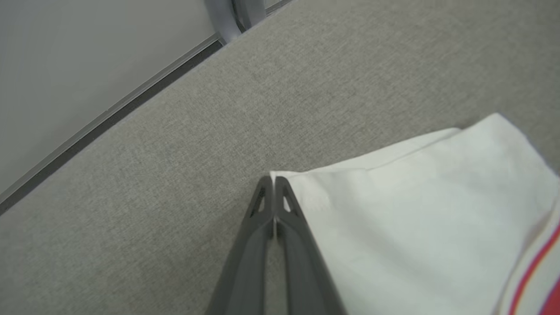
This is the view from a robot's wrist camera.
Operator: For this image, determine the depth of the surface at [202, 163]. No need to be exact. Answer in a sentence.
Robot: The camera is 12 centimetres from the surface at [202, 163].
Operator: How far does the surface at [483, 105] lie from the point of view of this shot? No need to be exact. Tell me briefly.
Robot: 13 centimetres, roughly.
Operator: I'm checking: the surface at [406, 225] further than 4 centimetres from the camera? Yes or no?
Robot: Yes
Operator: Estimate the distance that separates the surface at [483, 105] and the surface at [516, 230]. No need to be exact. Tell me briefly.
Robot: Just about 8 centimetres.
